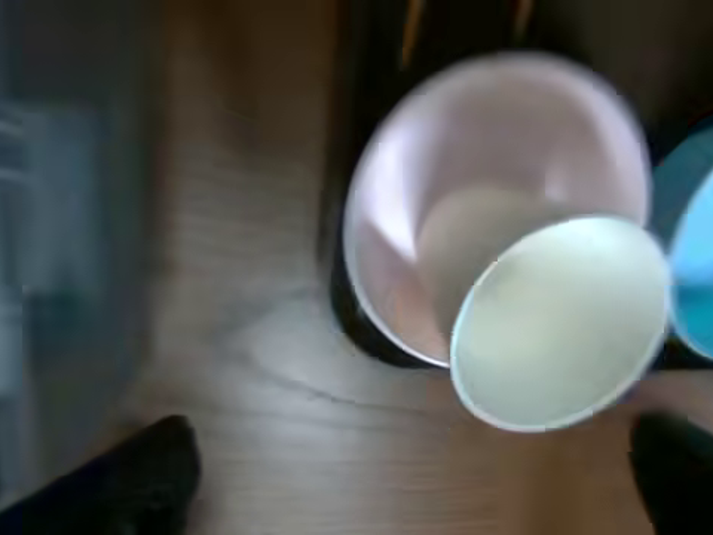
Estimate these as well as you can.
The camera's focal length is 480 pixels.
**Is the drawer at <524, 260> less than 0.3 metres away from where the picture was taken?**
drawer not visible

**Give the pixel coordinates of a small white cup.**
<559, 321>

